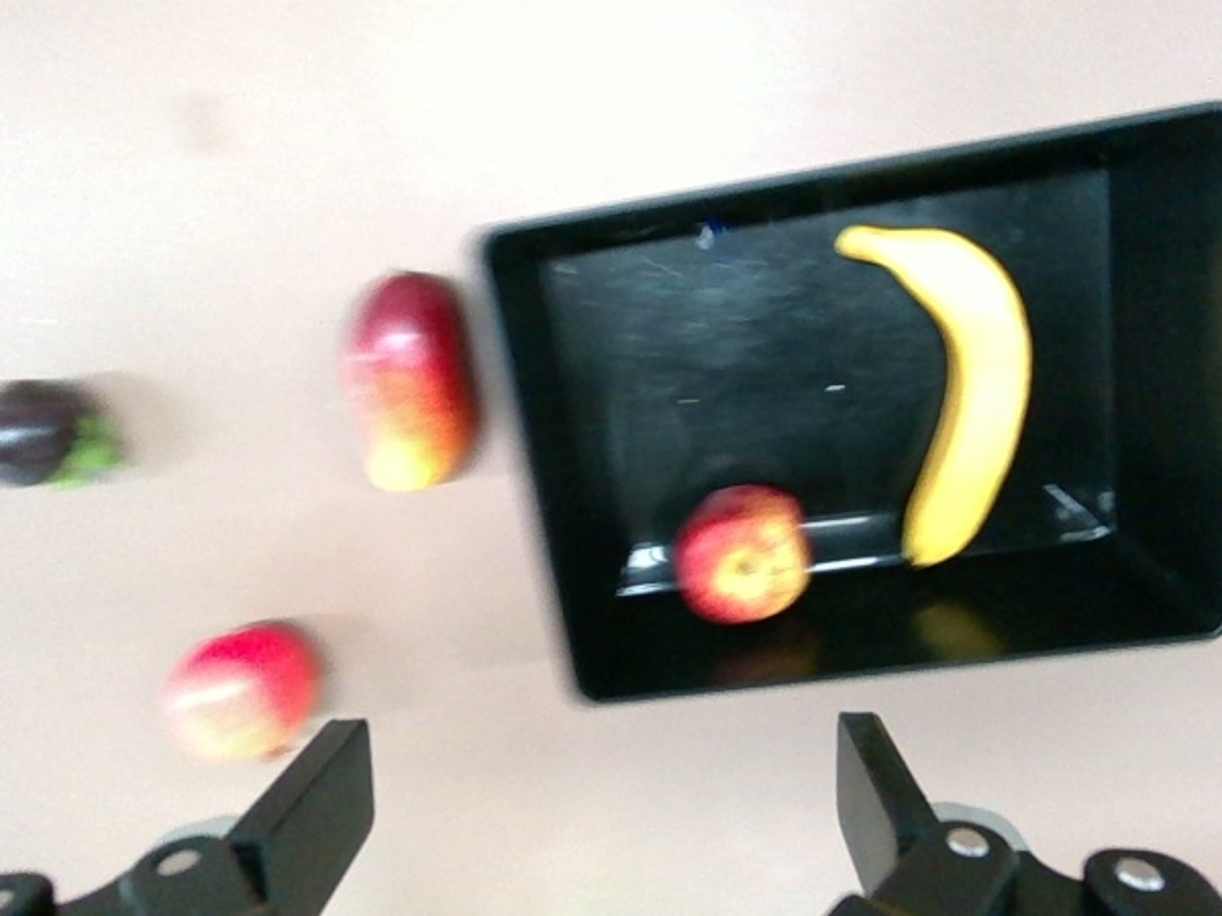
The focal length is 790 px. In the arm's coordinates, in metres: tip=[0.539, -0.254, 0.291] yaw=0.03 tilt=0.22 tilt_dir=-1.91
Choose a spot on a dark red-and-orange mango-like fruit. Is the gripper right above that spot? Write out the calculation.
Dark red-and-orange mango-like fruit: at (413, 384)
Going straight down, the gripper lands at: (682, 388)
Error right in the picture ≈ -0.135 m
Error up in the picture ≈ 0.017 m
Picture right, in the arm's axes = (cos(yaw), sin(yaw)) = (cos(0.03), sin(0.03)) = (1.000, 0.030)
Picture up, in the arm's axes = (-sin(yaw), cos(yaw)) = (-0.030, 1.000)
Move = error right × picture right + error up × picture up = -0.135 × (1.000, 0.030) + 0.017 × (-0.030, 1.000) = (-0.136, 0.013) m
New position = tip + move = (0.539, -0.254) + (-0.136, 0.013) = (0.403, -0.241) m
Distance to move = √((-0.136)² + 0.013²) = 0.137 m
Lined up (within 0.02 m)? 0.137 ≥ 0.02, so no
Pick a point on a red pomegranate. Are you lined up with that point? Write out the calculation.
Red pomegranate: at (241, 690)
Going straight down, the gripper lands at: (682, 388)
Error right in the picture ≈ -0.260 m
Error up in the picture ≈ -0.167 m
Picture right, in the arm's axes = (cos(yaw), sin(yaw)) = (cos(0.03), sin(0.03)) = (1.000, 0.030)
Picture up, in the arm's axes = (-sin(yaw), cos(yaw)) = (-0.030, 1.000)
Move = error right × picture right + error up × picture up = -0.260 × (1.000, 0.030) + (-0.167) × (-0.030, 1.000) = (-0.255, -0.175) m
New position = tip + move = (0.539, -0.254) + (-0.255, -0.175) = (0.284, -0.429) m
Distance to move = √((-0.255)² + (-0.175)²) = 0.309 m
Lined up (within 0.02 m)? 0.309 ≥ 0.02, so no
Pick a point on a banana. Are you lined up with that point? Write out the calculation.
Banana: at (978, 396)
Going straight down, the gripper lands at: (682, 388)
Error right in the picture ≈ 0.155 m
Error up in the picture ≈ 0.004 m
Picture right, in the arm's axes = (cos(yaw), sin(yaw)) = (cos(0.03), sin(0.03)) = (1.000, 0.030)
Picture up, in the arm's axes = (-sin(yaw), cos(yaw)) = (-0.030, 1.000)
Move = error right × picture right + error up × picture up = 0.155 × (1.000, 0.030) + 0.004 × (-0.030, 1.000) = (0.155, 0.009) m
New position = tip + move = (0.539, -0.254) + (0.155, 0.009) = (0.694, -0.245) m
Distance to move = √(0.155² + 0.009²) = 0.155 m
Lined up (within 0.02 m)? 0.155 ≥ 0.02, so no
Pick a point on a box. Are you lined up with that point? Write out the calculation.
Box: at (1174, 345)
Going straight down, the gripper lands at: (682, 388)
Error right in the picture ≈ 0.242 m
Error up in the picture ≈ 0.032 m
Picture right, in the arm's axes = (cos(yaw), sin(yaw)) = (cos(0.03), sin(0.03)) = (1.000, 0.030)
Picture up, in the arm's axes = (-sin(yaw), cos(yaw)) = (-0.030, 1.000)
Move = error right × picture right + error up × picture up = 0.242 × (1.000, 0.030) + 0.032 × (-0.030, 1.000) = (0.241, 0.039) m
New position = tip + move = (0.539, -0.254) + (0.241, 0.039) = (0.780, -0.215) m
Distance to move = √(0.241² + 0.039²) = 0.244 m
Lined up (within 0.02 m)? 0.244 ≥ 0.02, so no
